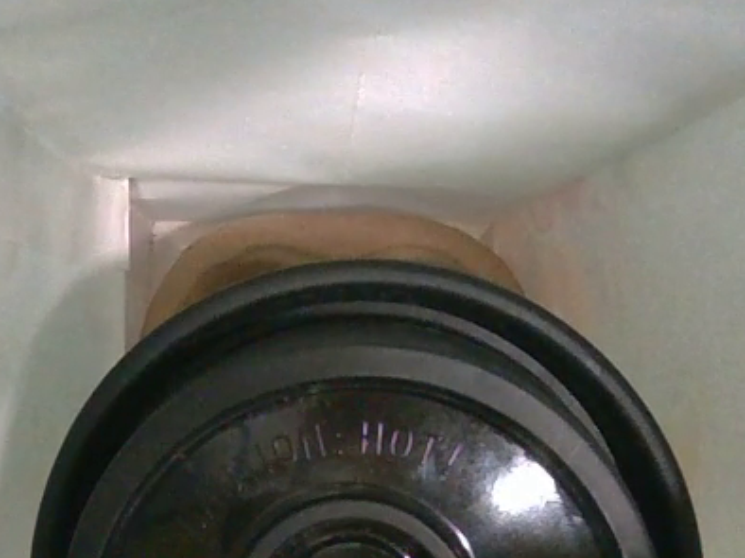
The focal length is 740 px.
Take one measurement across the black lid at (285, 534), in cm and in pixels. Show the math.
True size: about 8.5 cm
Opposite edges: (36, 536), (694, 532)
Size in pixels = sqrt((694 - 36)^2 + (536 - 532)^2) = 658 px
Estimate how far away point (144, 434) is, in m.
0.082
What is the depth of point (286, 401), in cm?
8.1
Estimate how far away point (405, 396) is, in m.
0.081
